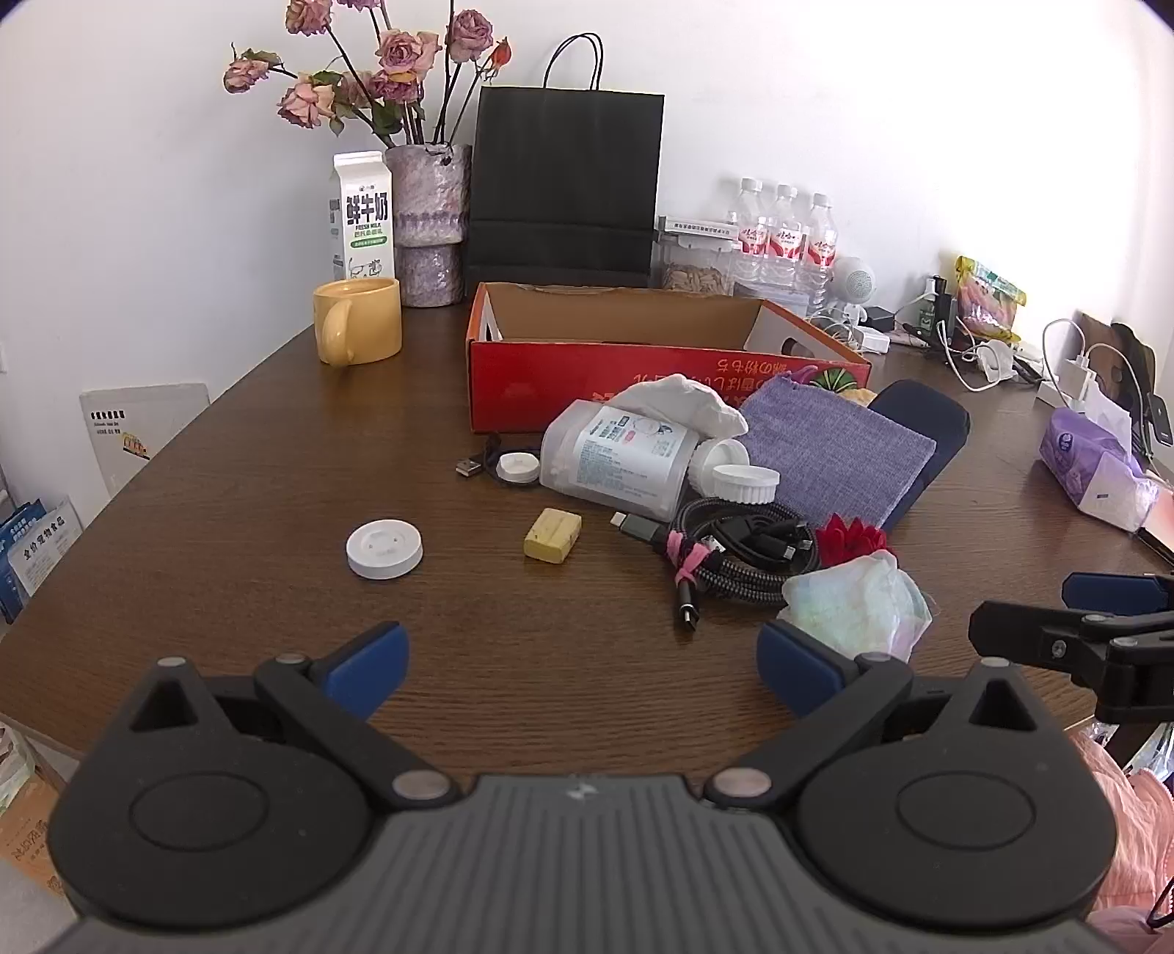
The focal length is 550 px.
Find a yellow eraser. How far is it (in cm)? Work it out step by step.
Position in the image: (552, 534)
Opposite edges: (531, 528), (574, 542)
Span in the image = √((574 − 531)² + (542 − 528)²) = 45 px
Real span ≈ 2.4 cm
Depth = focal length × real span ÷ span in the image = 550 × 2.4 ÷ 45 = 29.3 cm
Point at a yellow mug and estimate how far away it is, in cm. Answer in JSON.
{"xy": [356, 312], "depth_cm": 49.2}
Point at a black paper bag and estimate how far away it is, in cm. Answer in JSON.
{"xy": [564, 164], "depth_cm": 64.5}
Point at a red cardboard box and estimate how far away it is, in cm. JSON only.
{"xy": [544, 349], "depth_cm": 36.8}
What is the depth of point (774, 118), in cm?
69.1
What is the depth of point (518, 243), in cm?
69.9
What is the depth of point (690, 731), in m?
0.200
